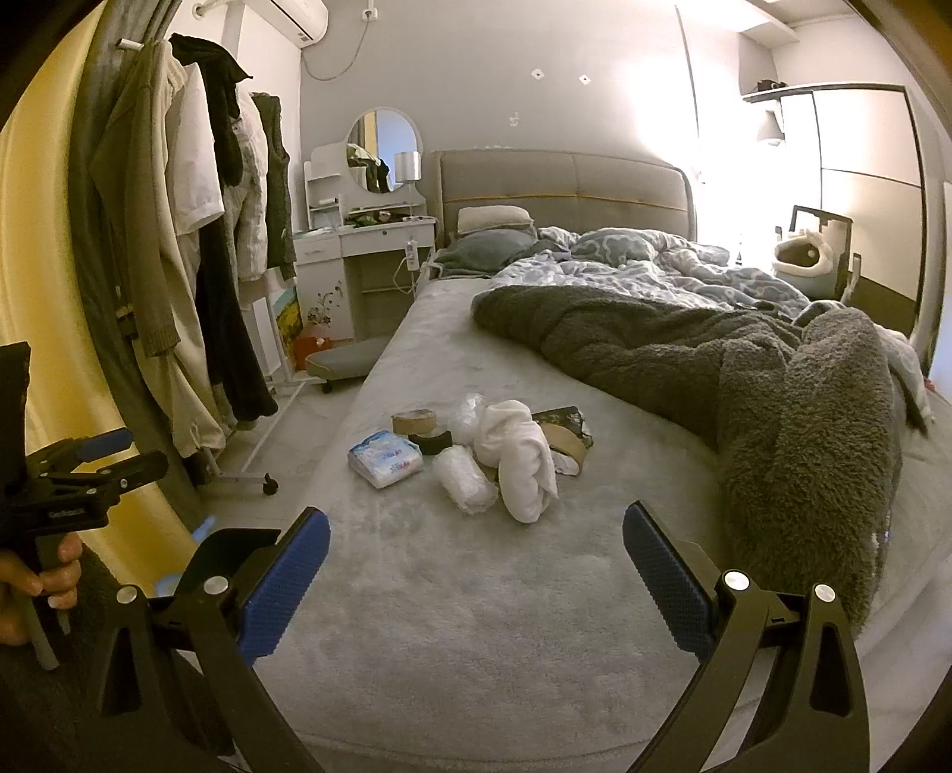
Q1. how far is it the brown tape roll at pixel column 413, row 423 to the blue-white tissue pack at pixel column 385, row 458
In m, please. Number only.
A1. 0.053

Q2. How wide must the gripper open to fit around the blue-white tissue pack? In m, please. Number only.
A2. 0.063

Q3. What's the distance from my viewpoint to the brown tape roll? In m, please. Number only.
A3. 0.375

